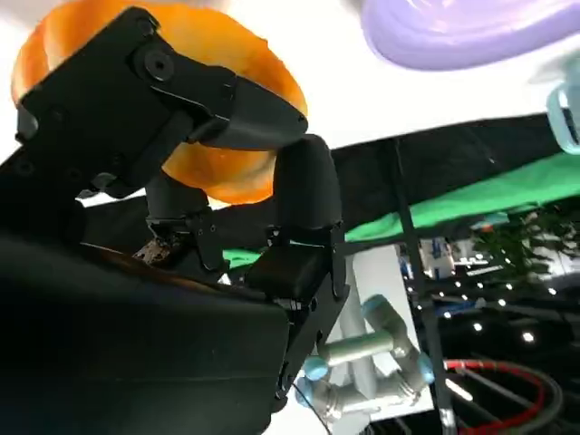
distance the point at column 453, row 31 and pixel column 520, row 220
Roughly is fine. approx 467 centimetres
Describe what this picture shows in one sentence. A black robot gripper is next to an orange, bread-like object on a white surface, with a purple item nearby and a white robot arm with blue caps in the background.
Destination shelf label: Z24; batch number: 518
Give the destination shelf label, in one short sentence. The destination shelf label is Z24.
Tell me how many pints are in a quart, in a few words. Two pints.
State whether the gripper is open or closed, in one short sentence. The gripper looks at least partly open, with a gap between its fingers.
